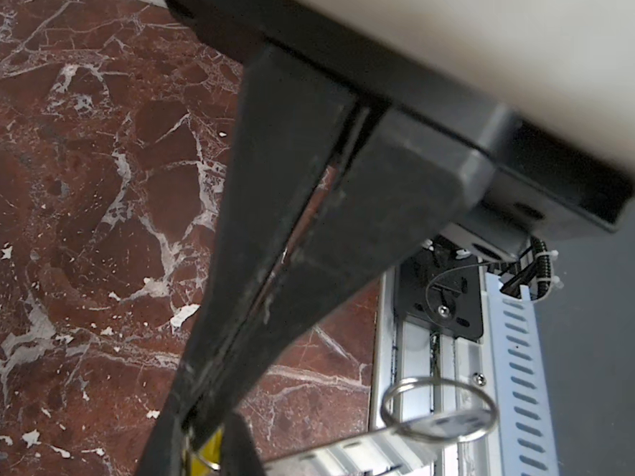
**The point at column 318, row 272 nearer to the lens than the point at column 80, row 460? Yes or no?**
yes

**What depth would a depth sensor at the camera report for the point at column 191, row 353 in cm?**
10.1 centimetres

**I'd like to know the distance between the point at column 468, row 361 and the point at column 191, row 353. In cm, please.**
37.3 centimetres

